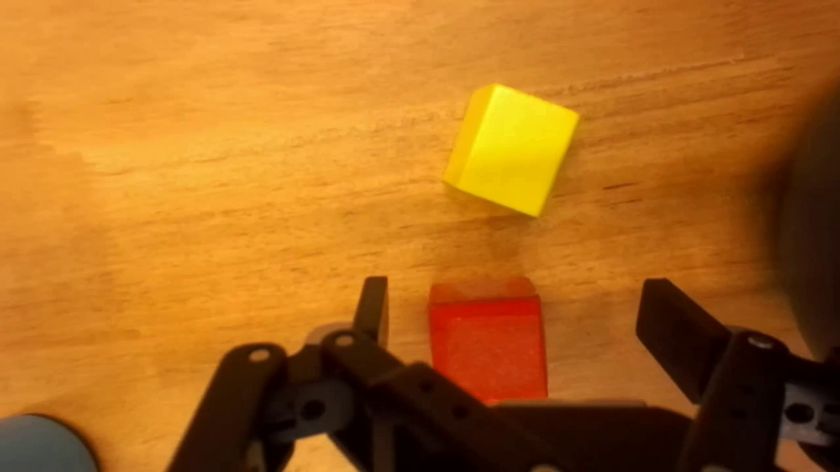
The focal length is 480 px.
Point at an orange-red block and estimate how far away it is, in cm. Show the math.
Pixel: (485, 313)
Opposite edges: (431, 345), (543, 336)
Apparent size = sqrt((543 - 431)^2 + (345 - 336)^2) = 112 px
Real size: about 3.6 cm
Depth = focal length * real size / apparent size = 480 * 3.6 / 112 = 15.4 cm
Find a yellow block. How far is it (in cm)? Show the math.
Pixel: (517, 128)
Opposite edges: (491, 200), (529, 96)
Apparent size = sqrt((529 - 491)^2 + (200 - 96)^2) = 111 px
Real size: about 3.3 cm
Depth = focal length * real size / apparent size = 480 * 3.3 / 111 = 14.3 cm
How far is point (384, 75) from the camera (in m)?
0.17
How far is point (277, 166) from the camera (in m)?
0.18
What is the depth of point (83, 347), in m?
0.20
